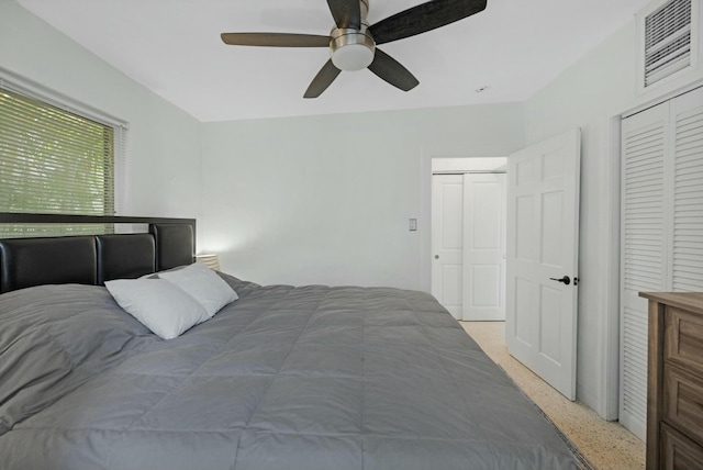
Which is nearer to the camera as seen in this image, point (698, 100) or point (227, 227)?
point (698, 100)

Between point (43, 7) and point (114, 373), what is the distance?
6.32 ft

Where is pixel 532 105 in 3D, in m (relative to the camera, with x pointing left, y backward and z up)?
(-1.68, -2.63, 1.20)

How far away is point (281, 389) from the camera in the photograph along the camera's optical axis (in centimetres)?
89

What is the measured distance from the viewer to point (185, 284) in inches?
65.1

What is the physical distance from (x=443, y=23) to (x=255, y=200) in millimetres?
2382

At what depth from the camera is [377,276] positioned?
3000mm

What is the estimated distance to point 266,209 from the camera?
3.08 metres

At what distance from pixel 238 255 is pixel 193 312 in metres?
1.71

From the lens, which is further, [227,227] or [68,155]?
[227,227]

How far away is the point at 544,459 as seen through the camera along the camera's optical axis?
67 centimetres

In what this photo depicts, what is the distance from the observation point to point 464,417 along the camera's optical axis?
77 cm

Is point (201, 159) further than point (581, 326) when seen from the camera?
Yes

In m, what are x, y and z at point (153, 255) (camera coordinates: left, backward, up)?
(1.44, -2.05, -0.15)

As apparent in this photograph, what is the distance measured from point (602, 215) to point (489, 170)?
1.96 metres

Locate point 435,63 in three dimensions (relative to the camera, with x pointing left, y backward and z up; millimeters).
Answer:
(-618, -2076, 1264)

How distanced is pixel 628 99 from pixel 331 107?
222cm

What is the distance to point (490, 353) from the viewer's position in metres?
2.82

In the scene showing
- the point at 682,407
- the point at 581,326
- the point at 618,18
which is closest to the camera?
the point at 682,407

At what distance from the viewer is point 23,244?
1.29 meters

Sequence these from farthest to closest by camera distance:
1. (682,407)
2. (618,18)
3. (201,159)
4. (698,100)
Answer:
(201,159), (618,18), (698,100), (682,407)

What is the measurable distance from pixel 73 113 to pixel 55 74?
0.23m

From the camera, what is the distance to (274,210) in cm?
307
